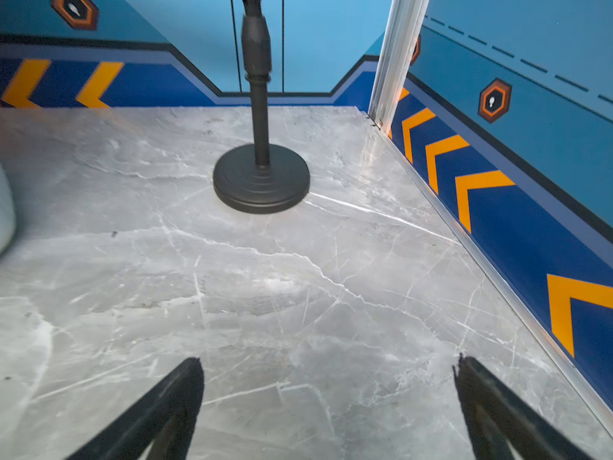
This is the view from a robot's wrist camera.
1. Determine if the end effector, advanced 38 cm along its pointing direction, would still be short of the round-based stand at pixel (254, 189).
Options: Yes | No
No
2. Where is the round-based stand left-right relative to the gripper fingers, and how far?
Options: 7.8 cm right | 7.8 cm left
7.8 cm left
